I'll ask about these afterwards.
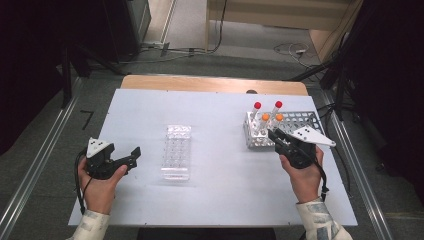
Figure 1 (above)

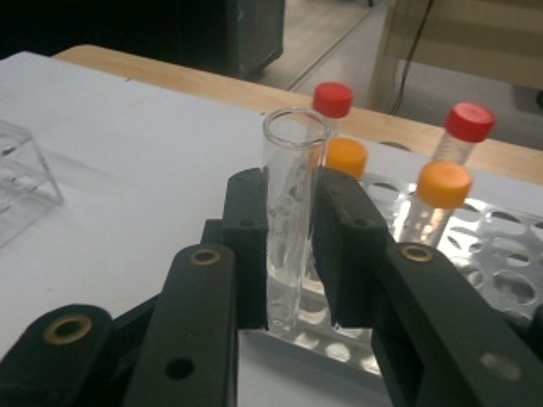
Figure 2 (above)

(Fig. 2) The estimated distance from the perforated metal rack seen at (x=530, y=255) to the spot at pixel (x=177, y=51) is 57.3 in.
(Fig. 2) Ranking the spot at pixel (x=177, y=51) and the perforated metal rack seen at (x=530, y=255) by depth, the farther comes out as the spot at pixel (x=177, y=51).
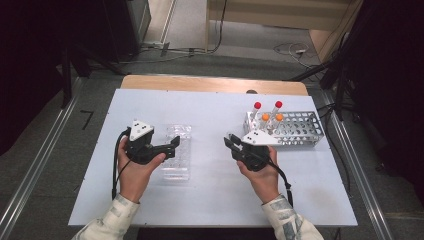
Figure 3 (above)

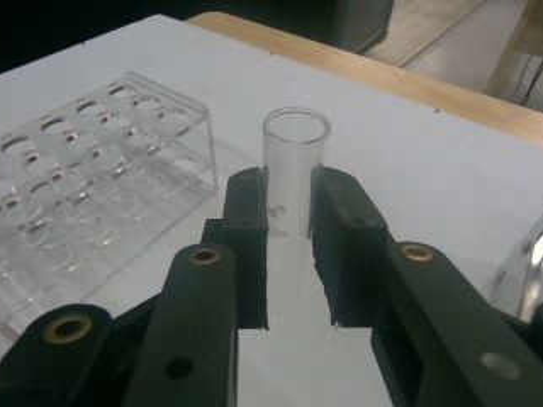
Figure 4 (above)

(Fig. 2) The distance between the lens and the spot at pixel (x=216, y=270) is 2.7 in.
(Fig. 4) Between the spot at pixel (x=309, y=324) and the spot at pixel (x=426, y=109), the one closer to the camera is the spot at pixel (x=309, y=324).
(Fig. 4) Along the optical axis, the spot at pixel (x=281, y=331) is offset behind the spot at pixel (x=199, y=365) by 6.1 in.
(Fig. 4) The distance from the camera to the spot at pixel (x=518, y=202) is 10.9 in.
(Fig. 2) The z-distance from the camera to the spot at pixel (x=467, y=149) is 7.3 in.
